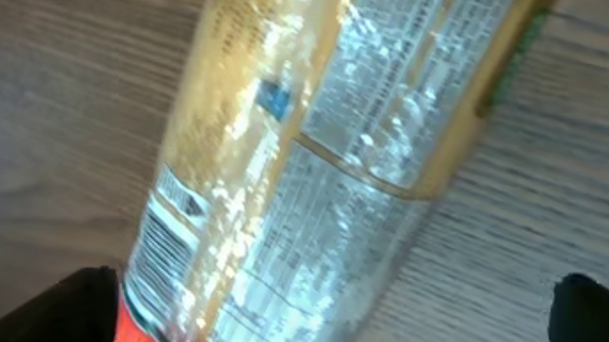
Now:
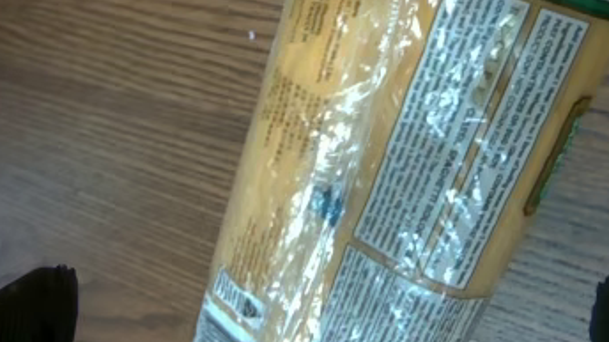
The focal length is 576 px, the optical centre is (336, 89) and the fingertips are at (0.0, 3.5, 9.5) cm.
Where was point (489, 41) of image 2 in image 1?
out of view
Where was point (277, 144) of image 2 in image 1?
[225, 34]
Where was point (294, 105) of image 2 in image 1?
out of view
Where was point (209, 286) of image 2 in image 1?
[153, 184]
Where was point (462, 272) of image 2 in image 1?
[409, 171]
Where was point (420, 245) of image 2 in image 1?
[367, 141]
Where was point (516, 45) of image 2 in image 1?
out of view
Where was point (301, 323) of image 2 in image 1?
[244, 221]
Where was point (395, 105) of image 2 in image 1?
out of view
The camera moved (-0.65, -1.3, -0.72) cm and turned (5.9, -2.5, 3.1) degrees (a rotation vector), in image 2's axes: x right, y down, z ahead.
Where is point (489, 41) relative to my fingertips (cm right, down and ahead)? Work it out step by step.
In image 1: out of view, so can't triangulate
Depth: about 13.1 cm
Right of the camera = (x - centre x) * depth / focal length = (489 - 336) * 13.1 / 576 = 3.5 cm
Down from the camera = (y - centre y) * depth / focal length = (41 - 89) * 13.1 / 576 = -1.1 cm
Offset = (right, down, depth) - fingertips = (3.5, -1.1, 13.1) - (0.0, 3.5, 9.5) = (3.5, -4.6, 3.6) cm
Between the fingers? no
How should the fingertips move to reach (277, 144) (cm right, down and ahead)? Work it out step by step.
In image 1: (225, 34)
Lens distortion: small
Corrected for the turn = (225, 34) rotated by (-5.9, 2.5, -3.1) degrees = (250, 99)
Shift in y = 99 - 144 = -45 px
Pixels from centre = 99 - 89 = 10 px
Depth = (focal length * move down - pixels from centre * move ahead) / shift = (576 * (-1.3) - 10 * (-0.72)) / (-45) = (-748.8 - (-7.2)) / (-45) = -741.6 / (-45) = 16.5 cm
Right of the camera = (x - centre x) * depth / focal length = (277 - 336) * 16.5 / 576 = -1.7 cm
Down from the camera = (y - centre y) * depth / focal length = (144 - 89) * 16.5 / 576 = 1.6 cm
Offset = (right, down, depth) - fingertips = (-1.7, 1.6, 16.5) - (0.0, 3.5, 9.5) = (-1.7, -1.9, 7.0) cm
Between the fingers? no
